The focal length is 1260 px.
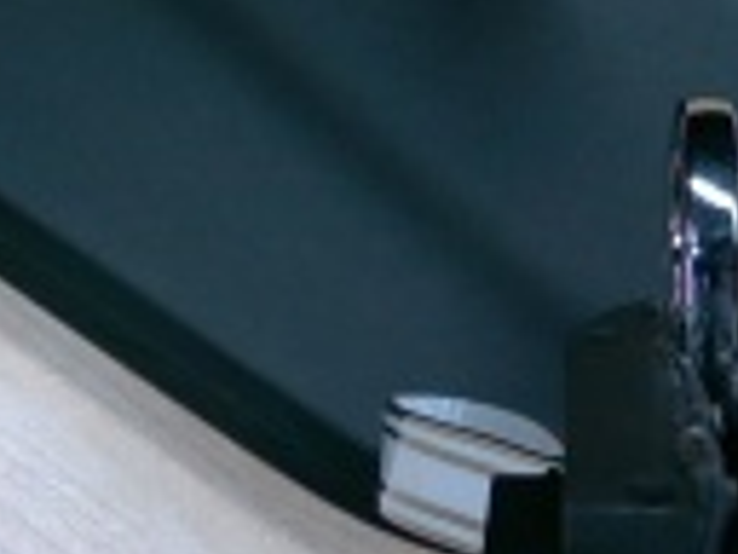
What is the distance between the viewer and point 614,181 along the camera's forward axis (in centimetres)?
25.8

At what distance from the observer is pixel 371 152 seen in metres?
0.267

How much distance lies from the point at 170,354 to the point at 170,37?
0.066m

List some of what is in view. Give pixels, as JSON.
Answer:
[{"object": "thin shiny metal utensil", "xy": [706, 210]}]

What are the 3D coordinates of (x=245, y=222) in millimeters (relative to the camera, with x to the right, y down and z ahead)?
(-24, -11, 269)

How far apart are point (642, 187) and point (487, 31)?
0.046 m

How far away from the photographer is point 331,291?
0.264 metres

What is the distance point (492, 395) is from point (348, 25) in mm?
83

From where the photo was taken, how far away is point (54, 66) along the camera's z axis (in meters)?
0.280

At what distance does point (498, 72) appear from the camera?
26.5cm

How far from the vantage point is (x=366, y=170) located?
26.6 centimetres

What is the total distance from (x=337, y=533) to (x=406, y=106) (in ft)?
0.293

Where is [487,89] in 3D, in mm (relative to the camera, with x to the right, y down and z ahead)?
(25, -39, 265)

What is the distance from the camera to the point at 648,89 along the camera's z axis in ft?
0.851

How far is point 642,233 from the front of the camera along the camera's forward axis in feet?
0.838

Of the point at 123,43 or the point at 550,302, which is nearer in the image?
the point at 550,302
